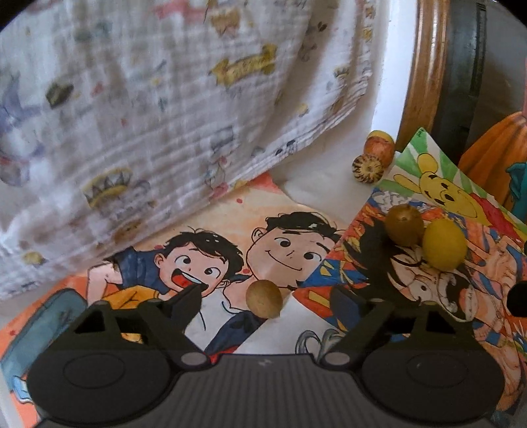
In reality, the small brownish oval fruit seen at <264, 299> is 0.027 m wide.
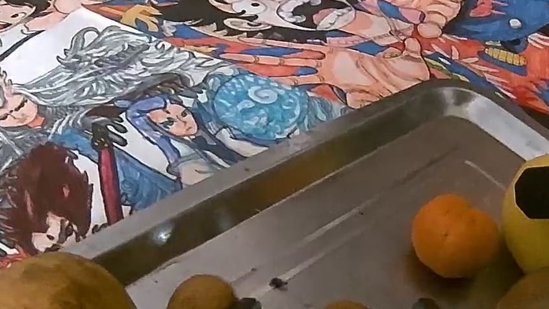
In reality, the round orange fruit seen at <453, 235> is 0.037 m wide.
